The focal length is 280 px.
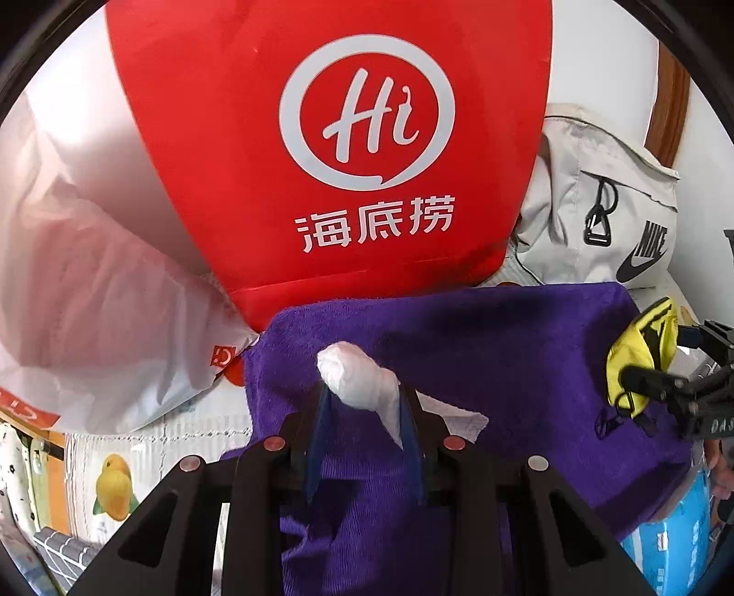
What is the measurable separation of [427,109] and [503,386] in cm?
18.0

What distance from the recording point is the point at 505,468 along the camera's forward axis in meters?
0.066

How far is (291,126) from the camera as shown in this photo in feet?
0.339

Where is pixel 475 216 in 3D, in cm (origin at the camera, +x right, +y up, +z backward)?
(7.5, 6.8, -16.7)

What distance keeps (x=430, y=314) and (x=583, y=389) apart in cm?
14.6

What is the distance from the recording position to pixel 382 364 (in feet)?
0.620

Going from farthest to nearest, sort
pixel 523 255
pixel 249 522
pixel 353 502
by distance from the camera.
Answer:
pixel 523 255
pixel 353 502
pixel 249 522

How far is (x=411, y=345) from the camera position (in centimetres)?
19.2

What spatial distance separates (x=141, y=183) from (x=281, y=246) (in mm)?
170

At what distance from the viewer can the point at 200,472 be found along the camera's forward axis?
6.0 centimetres

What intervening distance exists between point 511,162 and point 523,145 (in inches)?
0.60

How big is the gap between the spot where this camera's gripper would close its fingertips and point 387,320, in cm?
7.1

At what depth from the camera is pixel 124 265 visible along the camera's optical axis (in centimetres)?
12.2

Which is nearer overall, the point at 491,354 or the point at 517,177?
the point at 517,177

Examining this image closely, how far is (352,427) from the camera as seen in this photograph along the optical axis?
0.160m

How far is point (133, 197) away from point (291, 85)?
19.6cm

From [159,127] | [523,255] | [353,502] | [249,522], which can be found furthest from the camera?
[523,255]

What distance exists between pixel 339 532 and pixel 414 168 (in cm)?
20.9

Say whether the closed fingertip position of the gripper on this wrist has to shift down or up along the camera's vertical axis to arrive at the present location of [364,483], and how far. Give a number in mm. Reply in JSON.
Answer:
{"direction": "down", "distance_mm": 62}

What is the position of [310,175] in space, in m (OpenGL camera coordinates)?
(-0.026, 0.072, -0.127)

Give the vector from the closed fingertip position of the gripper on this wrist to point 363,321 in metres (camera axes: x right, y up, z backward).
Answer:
(0.001, 0.033, -0.058)

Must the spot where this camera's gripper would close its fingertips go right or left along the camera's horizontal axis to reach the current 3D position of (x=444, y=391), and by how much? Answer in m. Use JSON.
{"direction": "right", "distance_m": 0.055}

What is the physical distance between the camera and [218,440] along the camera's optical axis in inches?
6.88

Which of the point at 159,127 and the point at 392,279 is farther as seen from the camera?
the point at 392,279

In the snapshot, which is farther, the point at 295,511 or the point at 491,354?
the point at 491,354

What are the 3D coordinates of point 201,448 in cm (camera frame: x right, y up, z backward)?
(-12.1, -9.7, -17.0)

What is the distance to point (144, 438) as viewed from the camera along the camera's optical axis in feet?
0.557
